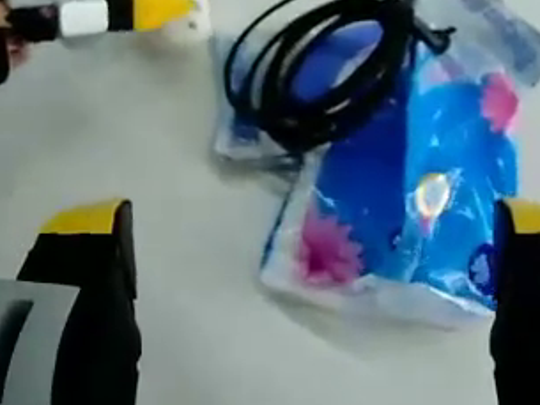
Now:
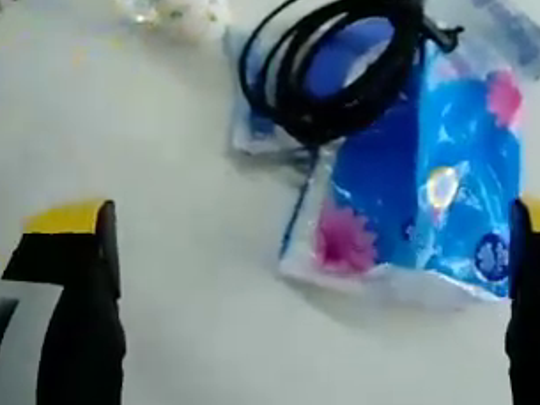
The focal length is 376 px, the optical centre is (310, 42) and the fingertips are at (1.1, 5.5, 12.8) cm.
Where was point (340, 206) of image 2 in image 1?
[324, 214]
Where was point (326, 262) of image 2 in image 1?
[309, 274]
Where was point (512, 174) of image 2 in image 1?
[508, 181]
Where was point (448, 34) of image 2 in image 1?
[440, 35]
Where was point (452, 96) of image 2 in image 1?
[444, 100]
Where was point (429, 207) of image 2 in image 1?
[418, 215]
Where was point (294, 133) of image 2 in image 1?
[279, 139]
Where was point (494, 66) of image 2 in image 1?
[488, 69]
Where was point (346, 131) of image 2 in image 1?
[332, 137]
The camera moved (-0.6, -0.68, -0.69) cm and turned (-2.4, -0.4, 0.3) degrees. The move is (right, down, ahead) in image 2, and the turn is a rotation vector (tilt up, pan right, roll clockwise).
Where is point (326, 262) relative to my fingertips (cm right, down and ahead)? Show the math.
Match in image 1: (309, 274)
Lens distortion: too large to triangulate
Estimated depth ≈ 13.8 cm
Right of the camera ≈ 0.7 cm
Down from the camera ≈ 9.2 cm
Offset = (right, down, depth) - fingertips = (0.7, 9.2, 13.8) - (1.1, 5.5, 12.8) = (-0.4, 3.7, 1.0) cm
Between the fingers? no
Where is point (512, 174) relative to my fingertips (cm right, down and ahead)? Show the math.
Match in image 1: (508, 181)
Lens distortion: noticeable, but triangulation still works here
Corrected for the turn = (508, 181) rotated by (2.4, 0.4, -0.3) degrees = (509, 163)
Parallax in y = 163 - 174 = -11 px
Pixels from centre = 163 - 42 = 121 px
Depth = (focal length · move down - pixels from centre · move ahead) / parallax = (376 · (-0.68) - 121 · (-0.69)) / (-11) = (-255.68 - (-83.49)) / (-11) = -172.19 / (-11) = 15.7 cm
Right of the camera ≈ 9.9 cm
Down from the camera ≈ 6.4 cm
Offset = (right, down, depth) - fingertips = (9.9, 6.4, 15.7) - (1.1, 5.5, 12.8) = (8.8, 0.9, 2.9) cm
Between the fingers? no
